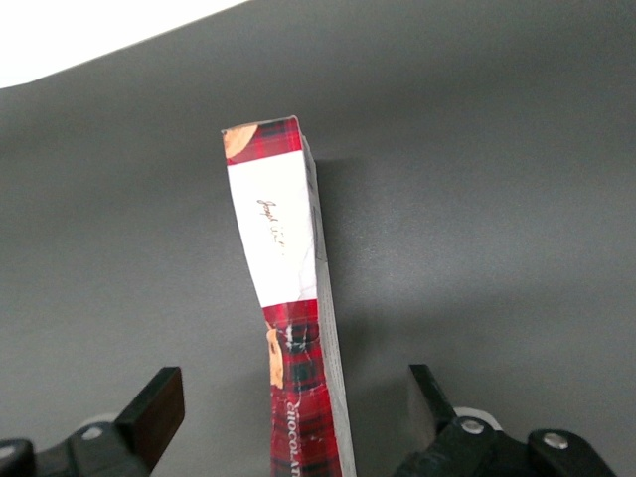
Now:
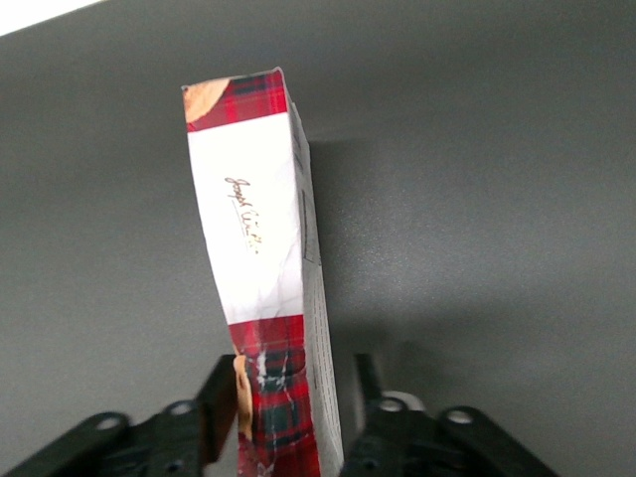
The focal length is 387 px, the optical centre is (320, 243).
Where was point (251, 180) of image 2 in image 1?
[277, 201]
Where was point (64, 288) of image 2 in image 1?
[115, 284]
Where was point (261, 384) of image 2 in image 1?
[289, 347]
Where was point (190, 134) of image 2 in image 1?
[229, 167]
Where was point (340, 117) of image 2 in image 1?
[340, 140]
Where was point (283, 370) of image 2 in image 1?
[304, 338]
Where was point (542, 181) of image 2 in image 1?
[504, 190]
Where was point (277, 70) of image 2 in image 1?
[293, 117]
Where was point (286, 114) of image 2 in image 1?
[301, 151]
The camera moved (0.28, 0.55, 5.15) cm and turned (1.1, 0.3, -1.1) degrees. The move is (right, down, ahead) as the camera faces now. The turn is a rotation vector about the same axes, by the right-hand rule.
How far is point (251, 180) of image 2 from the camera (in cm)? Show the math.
In image 1: (277, 201)
Lens distortion: small
Corrected for the turn = (277, 201) rotated by (-1.1, -0.3, 1.1) degrees = (276, 208)
Parallax in y = 208 - 180 = 28 px
Pixels from centre = 208 - 243 = -35 px
Depth = (focal length * move down - pixels from centre * move ahead) / parallax = (387 * 0.55 - (-35) * 5.15) / 28 = (212.85 - (-180.25)) / 28 = 393.1 / 28 = 14.0 cm
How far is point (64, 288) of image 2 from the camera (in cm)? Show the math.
In image 1: (115, 284)
Lens distortion: small
Corrected for the turn = (115, 284) rotated by (-1.1, -0.3, 1.1) degrees = (111, 288)
Parallax in x = 111 - 64 = 47 px
Pixels from centre = 111 - 320 = -209 px
Depth = (focal length * move right - pixels from centre * move ahead) / parallax = (387 * 0.28 - (-209) * 5.15) / 47 = (108.36 - (-1076.35)) / 47 = 1184.71 / 47 = 25.2 cm
